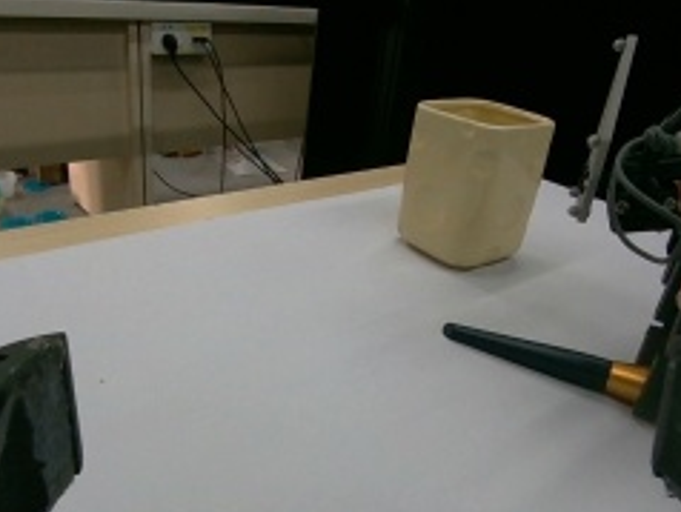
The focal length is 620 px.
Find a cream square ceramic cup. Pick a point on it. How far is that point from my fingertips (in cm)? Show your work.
Where the fingertips would meet: pixel (371, 356), depth ≈ 11.4 cm
Cream square ceramic cup: pixel (479, 141), depth ≈ 43.0 cm
Forward = object depth - fingertip depth = 43.0 - 11.4 = 31.6 cm
Right of the fingertips ≈ 10.2 cm
Down from the fingertips ≈ -12.8 cm
Straight-line distance = sqrt(forward^2 + right^2 + down^2) = sqrt(31.6^2 + 10.2^2 + (-12.8)^2) = 35.6 cm
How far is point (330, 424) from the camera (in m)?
0.333
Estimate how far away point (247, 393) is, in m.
0.374
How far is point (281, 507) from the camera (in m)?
0.290
